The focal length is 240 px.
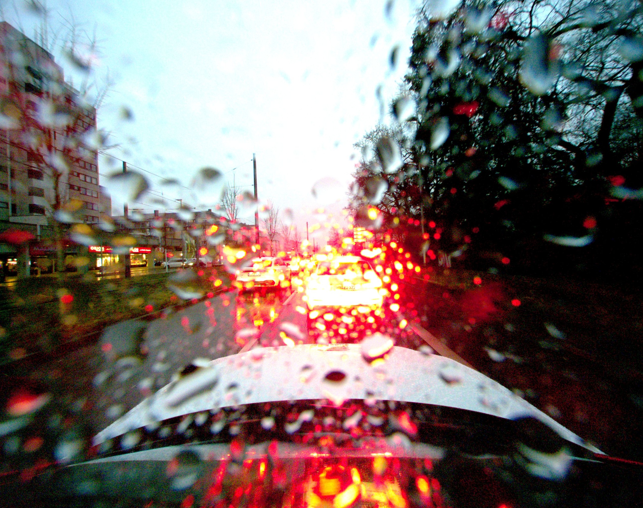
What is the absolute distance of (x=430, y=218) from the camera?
15067 millimetres

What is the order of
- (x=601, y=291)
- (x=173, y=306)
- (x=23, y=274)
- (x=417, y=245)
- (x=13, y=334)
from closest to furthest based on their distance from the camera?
1. (x=601, y=291)
2. (x=13, y=334)
3. (x=173, y=306)
4. (x=417, y=245)
5. (x=23, y=274)

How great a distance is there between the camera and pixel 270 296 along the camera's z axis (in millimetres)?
9788

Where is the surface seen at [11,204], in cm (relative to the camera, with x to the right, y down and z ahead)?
(-4950, -746, 3792)

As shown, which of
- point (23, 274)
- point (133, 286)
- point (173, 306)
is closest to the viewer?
point (173, 306)

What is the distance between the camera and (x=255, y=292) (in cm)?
969

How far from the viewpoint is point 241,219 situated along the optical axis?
15340 mm

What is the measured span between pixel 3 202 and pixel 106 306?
52826 millimetres

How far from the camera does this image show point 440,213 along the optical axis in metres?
12.2

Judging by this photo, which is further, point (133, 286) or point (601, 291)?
point (133, 286)

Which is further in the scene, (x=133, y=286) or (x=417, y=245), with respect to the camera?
(x=417, y=245)

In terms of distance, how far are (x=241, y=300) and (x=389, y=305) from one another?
262 inches

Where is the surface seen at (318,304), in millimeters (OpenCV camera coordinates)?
(-159, 1109, 5230)

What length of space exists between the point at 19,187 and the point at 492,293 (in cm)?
6359

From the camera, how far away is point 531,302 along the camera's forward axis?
5483 mm

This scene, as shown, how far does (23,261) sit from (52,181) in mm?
40561

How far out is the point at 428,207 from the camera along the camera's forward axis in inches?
580

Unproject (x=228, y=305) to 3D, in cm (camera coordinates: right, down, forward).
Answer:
(-389, 209, 961)

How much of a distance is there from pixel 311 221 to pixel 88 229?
4703 centimetres

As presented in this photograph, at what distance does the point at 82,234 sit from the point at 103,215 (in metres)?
33.7

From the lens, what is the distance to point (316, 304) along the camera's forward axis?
5231 millimetres

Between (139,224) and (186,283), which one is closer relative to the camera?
(186,283)

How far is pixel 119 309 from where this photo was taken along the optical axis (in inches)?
246
